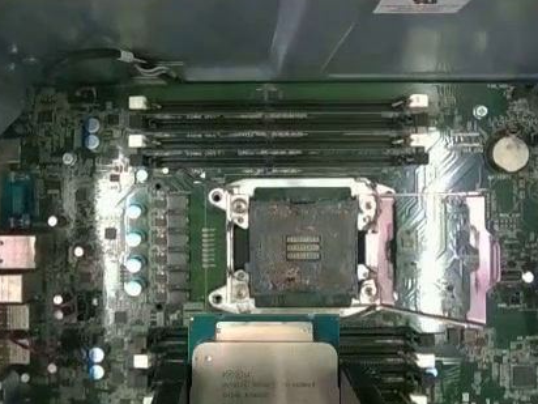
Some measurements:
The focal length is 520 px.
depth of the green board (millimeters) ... 287
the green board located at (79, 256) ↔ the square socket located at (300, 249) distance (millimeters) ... 123
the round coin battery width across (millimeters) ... 23
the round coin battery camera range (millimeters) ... 281
